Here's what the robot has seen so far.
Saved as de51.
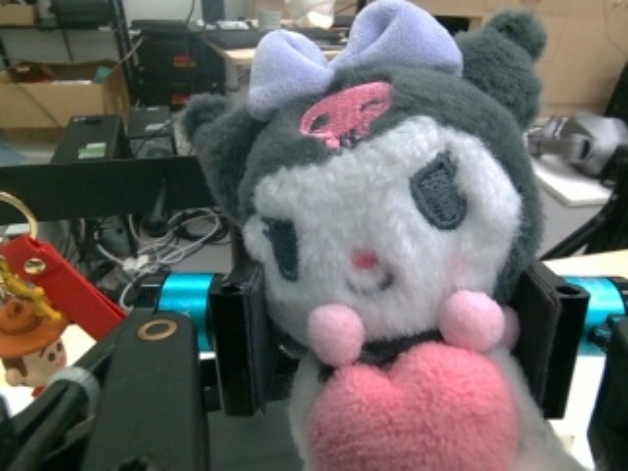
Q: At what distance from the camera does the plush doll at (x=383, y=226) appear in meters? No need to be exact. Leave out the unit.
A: 0.07
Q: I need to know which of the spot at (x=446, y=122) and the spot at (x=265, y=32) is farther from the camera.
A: spot at (x=265, y=32)
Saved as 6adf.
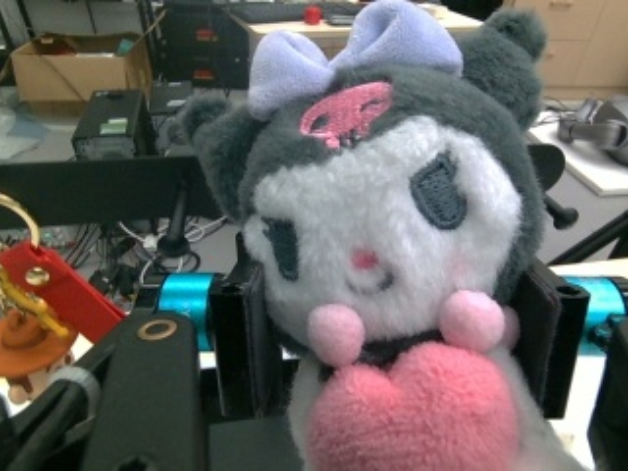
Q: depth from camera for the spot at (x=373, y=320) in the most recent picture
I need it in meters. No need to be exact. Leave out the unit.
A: 0.07
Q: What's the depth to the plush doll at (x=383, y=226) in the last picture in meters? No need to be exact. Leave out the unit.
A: 0.07
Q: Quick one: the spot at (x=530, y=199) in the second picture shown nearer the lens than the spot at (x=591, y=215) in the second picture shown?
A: yep
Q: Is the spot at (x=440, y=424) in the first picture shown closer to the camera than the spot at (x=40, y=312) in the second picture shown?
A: yep
